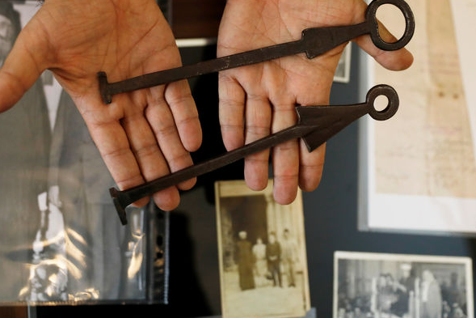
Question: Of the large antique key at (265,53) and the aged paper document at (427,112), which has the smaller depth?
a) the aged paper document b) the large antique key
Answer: b

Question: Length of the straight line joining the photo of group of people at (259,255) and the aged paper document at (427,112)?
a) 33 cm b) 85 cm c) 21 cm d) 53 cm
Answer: c

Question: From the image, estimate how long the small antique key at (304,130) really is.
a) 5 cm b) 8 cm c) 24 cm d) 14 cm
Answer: c

